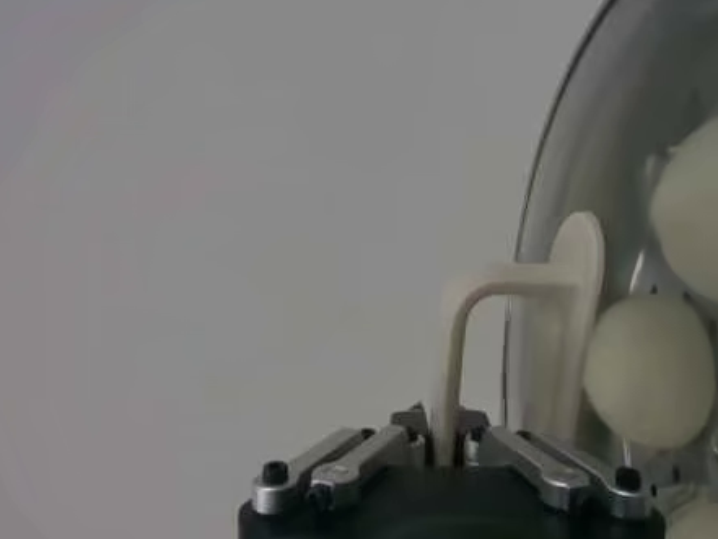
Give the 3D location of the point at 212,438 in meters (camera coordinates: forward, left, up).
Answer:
(0.520, 0.138, -0.161)

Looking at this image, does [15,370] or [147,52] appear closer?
[147,52]

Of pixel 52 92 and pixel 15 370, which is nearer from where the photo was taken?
pixel 52 92

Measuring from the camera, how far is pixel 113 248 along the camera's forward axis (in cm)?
48.7

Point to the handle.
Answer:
[451, 341]

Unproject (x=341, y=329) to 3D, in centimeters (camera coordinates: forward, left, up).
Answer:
(50.7, 1.6, -5.7)

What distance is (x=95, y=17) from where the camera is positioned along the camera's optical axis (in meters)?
0.458

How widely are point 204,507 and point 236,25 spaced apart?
442mm

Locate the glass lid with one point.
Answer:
[546, 227]

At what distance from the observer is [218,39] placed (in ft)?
1.513

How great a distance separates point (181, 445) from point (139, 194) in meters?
0.235

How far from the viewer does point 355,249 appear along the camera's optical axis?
0.494 m

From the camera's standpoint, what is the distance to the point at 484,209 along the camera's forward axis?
490 millimetres

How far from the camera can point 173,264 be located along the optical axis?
0.488 metres

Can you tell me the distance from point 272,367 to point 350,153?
0.684 ft

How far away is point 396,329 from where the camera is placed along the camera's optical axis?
509 millimetres

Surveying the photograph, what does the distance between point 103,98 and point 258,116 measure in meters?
0.125

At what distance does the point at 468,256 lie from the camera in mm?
499
